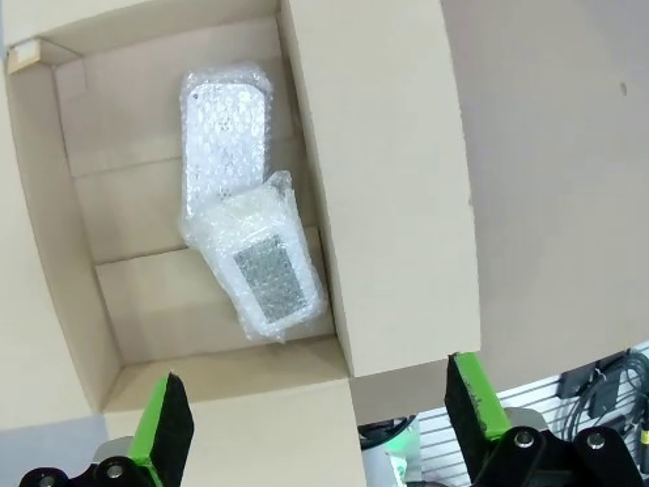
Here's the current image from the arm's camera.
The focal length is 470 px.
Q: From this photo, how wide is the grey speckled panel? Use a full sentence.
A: The grey speckled panel is roughly 4.0 centimetres across.
